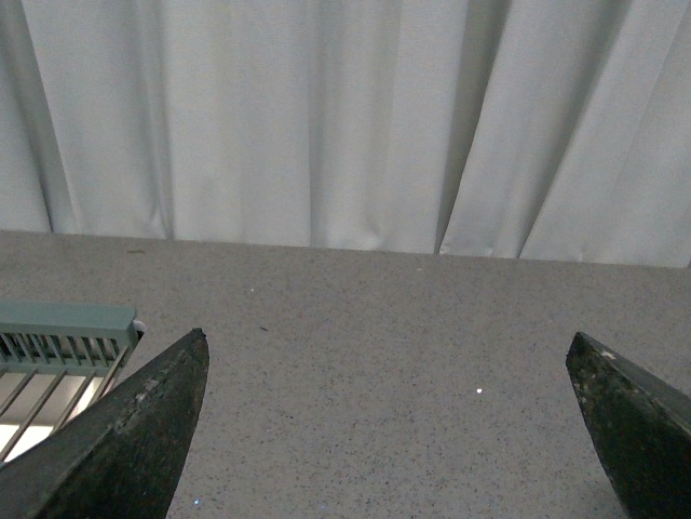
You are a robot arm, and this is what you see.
In this image, is point (212,276) over 30 in away from the camera? Reply YES or NO.
Answer: NO
Which of point (511,411) and point (92,137) is the camera farther from? Reply in plain English.
Answer: That would be point (92,137).
What's the distance from my viewpoint to point (181,376)? Reply in plain English.
Answer: Estimated at 3.3 in.
